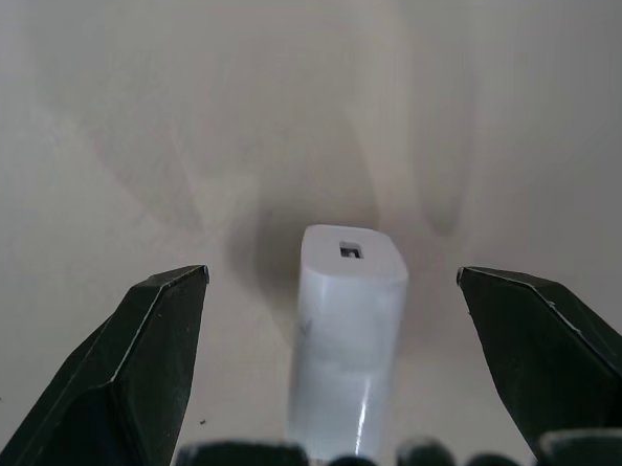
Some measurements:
Query: Estimate depth: the white charger at (348, 330).
A: 0.054m B: 0.128m C: 0.035m D: 0.083m
Result: D
Query: closer one? the surface at (193, 174) / the surface at (548, 397)
A: the surface at (193, 174) B: the surface at (548, 397)
Result: B
Query: What is the depth value of the surface at (304, 372)?
A: 0.129m B: 0.039m C: 0.086m D: 0.058m
Result: C
Query: Report the depth value at the surface at (260, 27).
A: 0.214m B: 0.104m C: 0.443m D: 0.916m
Result: B
Query: Can you measure the surface at (260, 27) to the white charger at (348, 330)?
A: 0.018m B: 0.037m C: 0.077m
Result: C
Query: Depth reading at the surface at (358, 374)?
A: 0.085m B: 0.142m C: 0.237m
Result: A
Query: The surface at (441, 147) — depth?
A: 0.243m B: 0.113m C: 0.052m
Result: B
